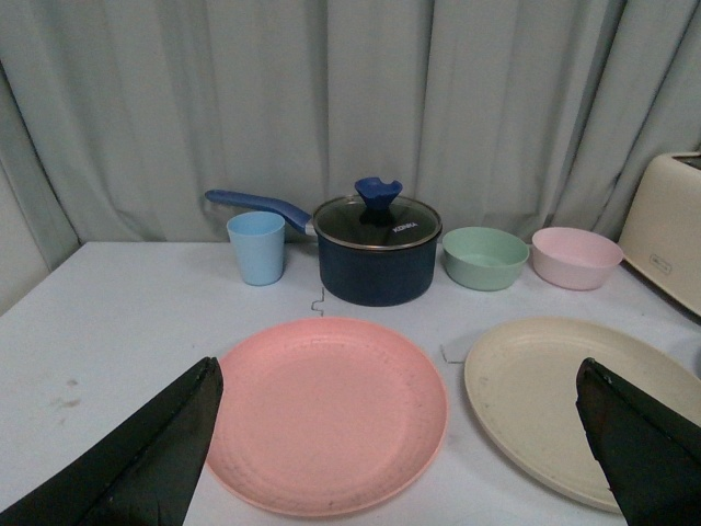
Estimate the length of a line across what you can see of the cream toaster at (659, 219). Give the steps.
True size ≈ 18.1 cm
Edges: (659, 156), (659, 287)
Apparent size = 287 - 156 = 131 px
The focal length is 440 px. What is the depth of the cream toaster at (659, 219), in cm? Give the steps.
Depth = focal length × true size / apparent size = 440 × 18.1 / 131 = 60.8 cm
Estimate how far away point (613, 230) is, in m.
0.684
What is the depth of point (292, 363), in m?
0.472
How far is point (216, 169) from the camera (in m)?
0.633
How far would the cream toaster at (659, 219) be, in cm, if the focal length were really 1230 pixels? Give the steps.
Depth = focal length × true size / apparent size = 1230 × 18.1 / 131 = 169.9 cm
